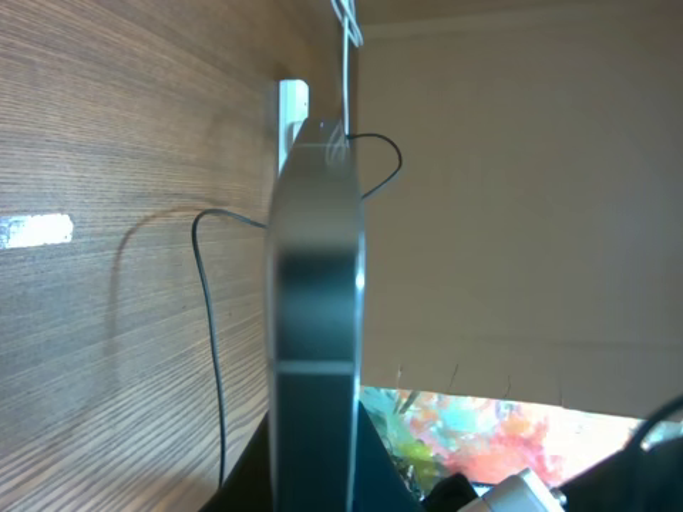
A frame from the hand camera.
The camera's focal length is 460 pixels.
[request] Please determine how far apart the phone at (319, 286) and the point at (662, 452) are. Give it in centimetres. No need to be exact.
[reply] 22 centimetres
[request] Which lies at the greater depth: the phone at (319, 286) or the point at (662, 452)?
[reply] The point at (662, 452), by depth.
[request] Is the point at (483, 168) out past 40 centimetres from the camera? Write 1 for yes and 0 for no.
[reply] 1
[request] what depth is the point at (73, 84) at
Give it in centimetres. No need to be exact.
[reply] Around 29 centimetres.
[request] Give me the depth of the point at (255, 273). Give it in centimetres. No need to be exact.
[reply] The camera is 56 centimetres from the point at (255, 273).
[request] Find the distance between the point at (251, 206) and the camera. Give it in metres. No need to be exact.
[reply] It's about 0.54 metres away.
